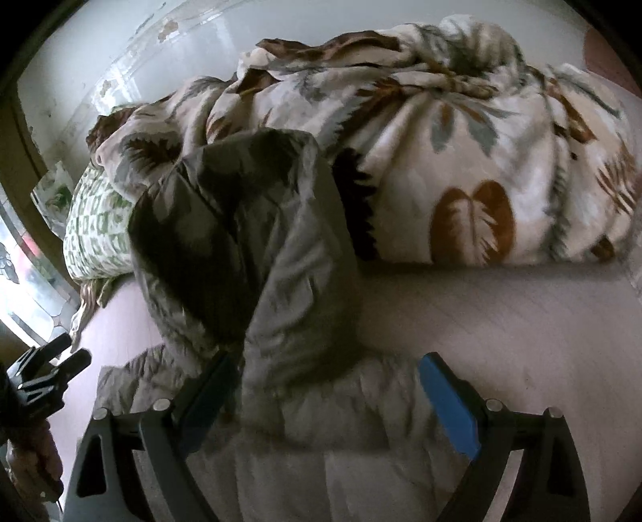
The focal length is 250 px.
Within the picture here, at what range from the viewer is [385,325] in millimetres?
280

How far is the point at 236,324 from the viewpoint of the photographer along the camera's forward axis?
11.12 inches

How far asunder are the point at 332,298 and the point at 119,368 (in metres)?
0.33

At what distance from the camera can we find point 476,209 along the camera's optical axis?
0.23 m

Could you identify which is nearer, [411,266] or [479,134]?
[479,134]

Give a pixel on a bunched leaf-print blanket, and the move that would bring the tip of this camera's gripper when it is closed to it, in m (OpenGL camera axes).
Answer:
(462,173), offset (0.153, 0.159, -0.098)

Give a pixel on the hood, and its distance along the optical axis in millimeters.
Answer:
[249, 249], 275 millimeters

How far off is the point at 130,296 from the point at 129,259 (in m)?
0.17

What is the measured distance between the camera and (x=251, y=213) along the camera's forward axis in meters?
0.25

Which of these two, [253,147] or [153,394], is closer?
[253,147]

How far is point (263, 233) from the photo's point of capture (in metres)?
0.26

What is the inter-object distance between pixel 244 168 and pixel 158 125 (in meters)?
0.28

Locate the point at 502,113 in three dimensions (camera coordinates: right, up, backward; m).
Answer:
(0.226, 0.215, -0.198)

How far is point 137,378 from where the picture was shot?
0.24m

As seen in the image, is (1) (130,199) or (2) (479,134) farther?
(1) (130,199)

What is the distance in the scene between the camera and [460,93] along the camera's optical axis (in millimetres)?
223

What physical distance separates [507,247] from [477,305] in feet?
0.27

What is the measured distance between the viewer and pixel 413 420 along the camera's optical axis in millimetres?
181

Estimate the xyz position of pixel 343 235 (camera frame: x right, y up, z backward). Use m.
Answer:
(0.015, 0.038, -0.200)
